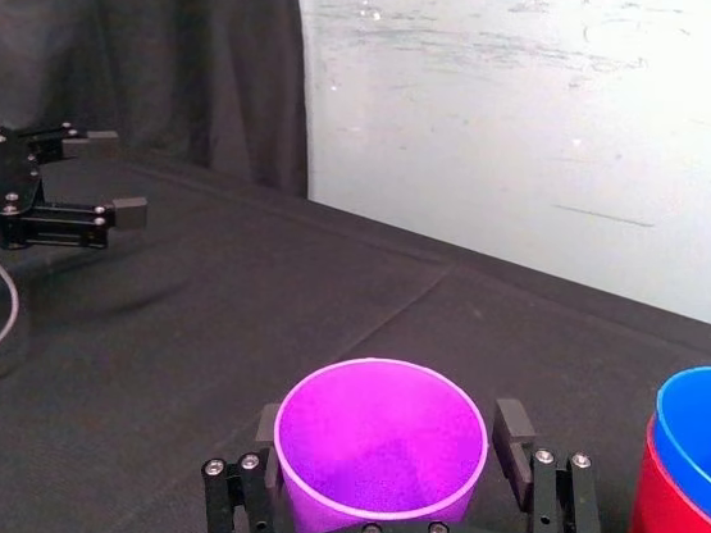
How far is it from the spot at pixel (628, 260) over to the purple cup at pixel (381, 454), in inches? Leave out the unit.
22.9

Need depth of the purple cup at pixel (381, 454) from the camera. In inches, please. Leave out the unit.
7.4

Out of the red cup at pixel (662, 516) and the spot at pixel (37, 221), which is closer in?
red cup at pixel (662, 516)

Depth-wise, the spot at pixel (628, 260) or the spot at pixel (563, 350): which comes first?
spot at pixel (563, 350)

Find the distance between the spot at pixel (384, 361) and the camera. In inches, please. Leave out the unit.
7.0

Depth comparison between the spot at pixel (705, 105) and the spot at pixel (164, 410): which is farther?
spot at pixel (705, 105)

Is the separation between the spot at pixel (277, 237) and the camera under 41 in? Return a boolean.
True

dist the red cup at pixel (662, 516) to the spot at pixel (37, 221), in inches? Leave out the unit.
12.0

